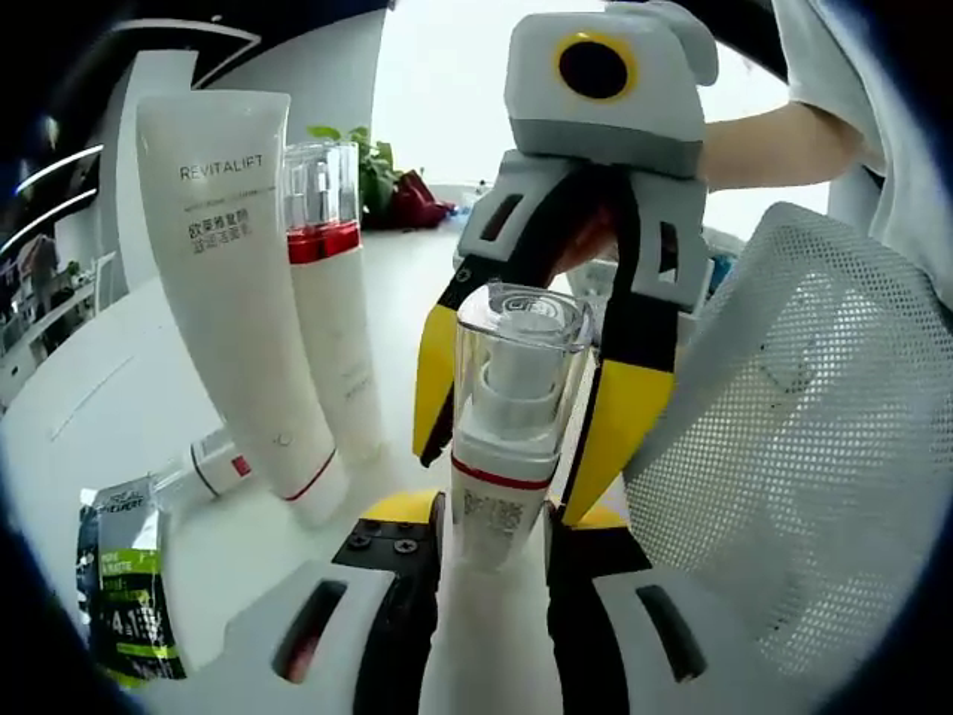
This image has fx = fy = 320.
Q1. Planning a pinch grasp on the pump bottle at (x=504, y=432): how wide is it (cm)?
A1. 2.6 centimetres.

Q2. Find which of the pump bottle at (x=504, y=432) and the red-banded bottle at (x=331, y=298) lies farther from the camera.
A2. The red-banded bottle.

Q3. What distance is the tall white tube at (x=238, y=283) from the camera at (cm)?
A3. 7.3 centimetres.

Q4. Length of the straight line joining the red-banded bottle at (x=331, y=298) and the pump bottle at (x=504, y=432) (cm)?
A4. 9.1 centimetres.

